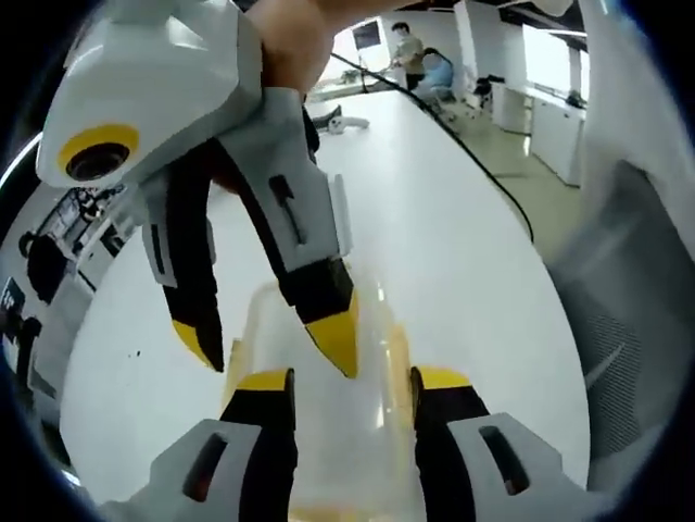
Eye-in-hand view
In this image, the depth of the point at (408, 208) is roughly 33 centimetres.
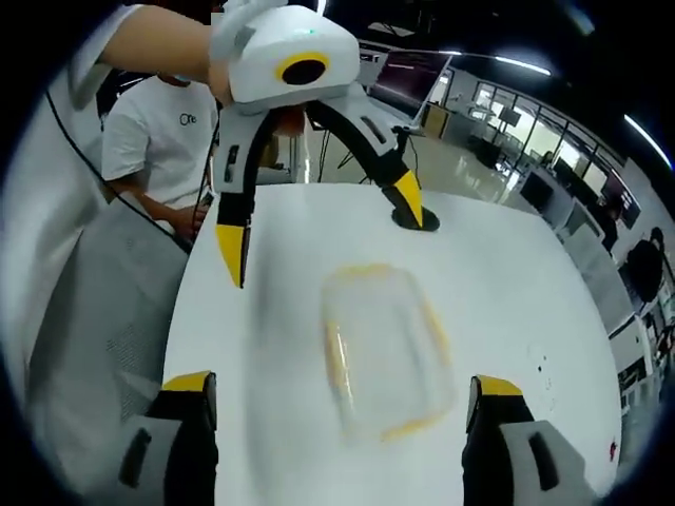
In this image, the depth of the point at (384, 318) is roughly 29 centimetres.
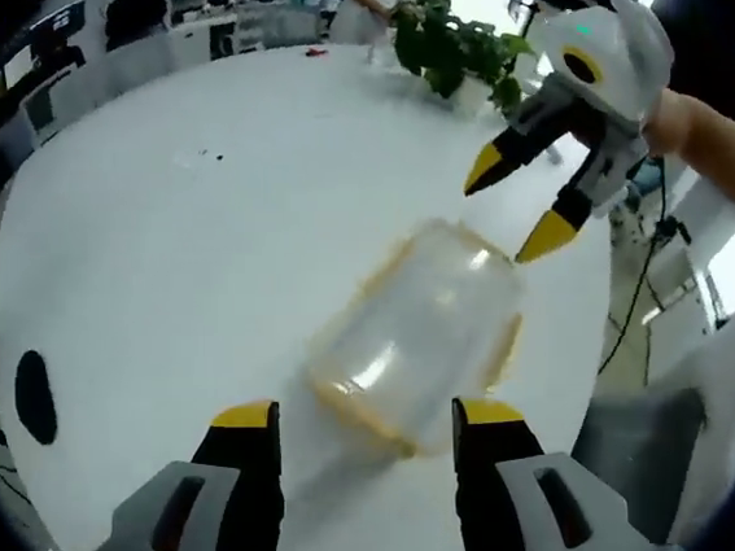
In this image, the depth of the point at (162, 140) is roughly 32 centimetres.
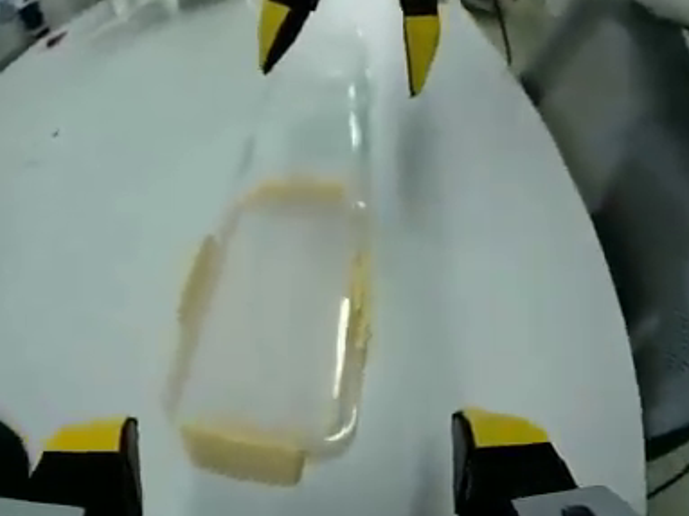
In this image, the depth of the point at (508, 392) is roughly 20 centimetres.
